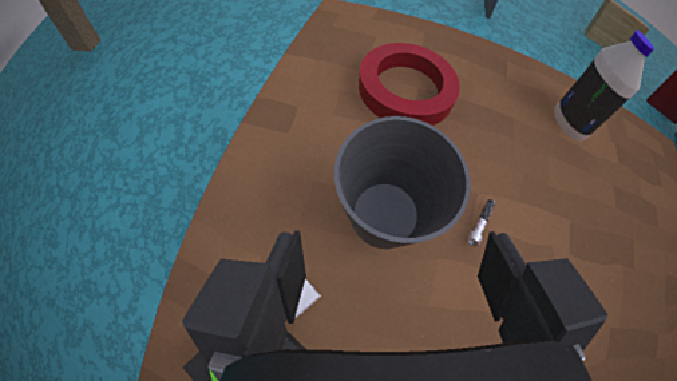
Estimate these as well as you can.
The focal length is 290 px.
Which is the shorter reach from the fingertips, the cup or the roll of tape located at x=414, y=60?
The cup.
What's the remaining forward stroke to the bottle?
~18.9 centimeters.
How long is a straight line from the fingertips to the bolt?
~17.2 centimeters.
